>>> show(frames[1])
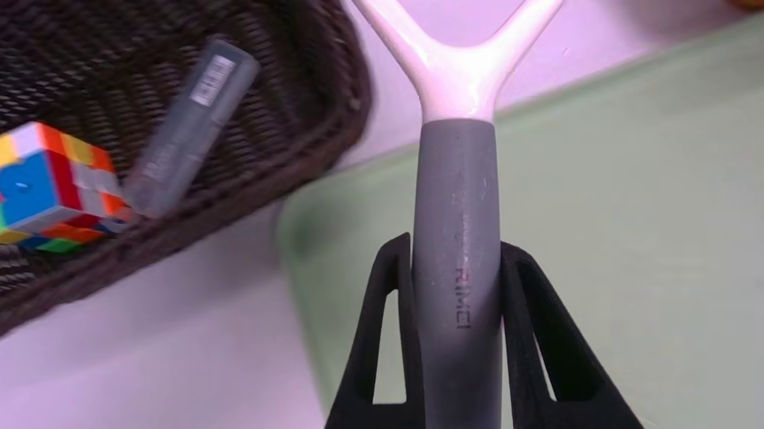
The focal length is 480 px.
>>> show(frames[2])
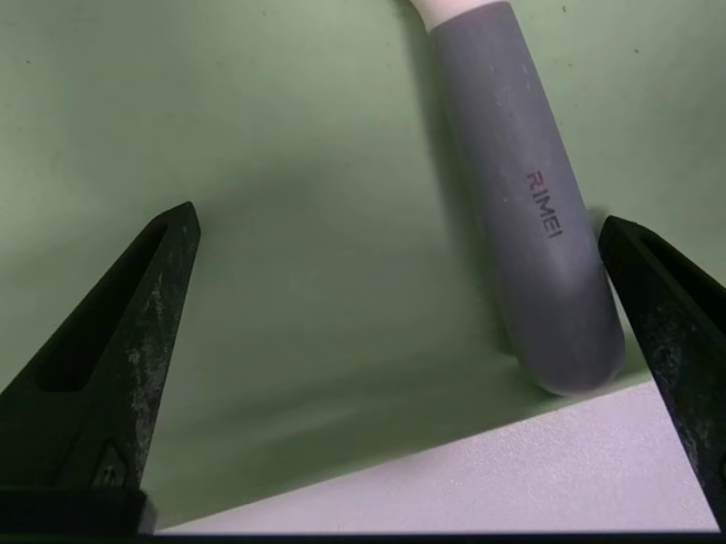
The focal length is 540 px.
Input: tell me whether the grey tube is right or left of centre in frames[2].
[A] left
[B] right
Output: B
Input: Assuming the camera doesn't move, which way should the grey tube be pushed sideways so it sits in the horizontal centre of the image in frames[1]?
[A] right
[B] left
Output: A
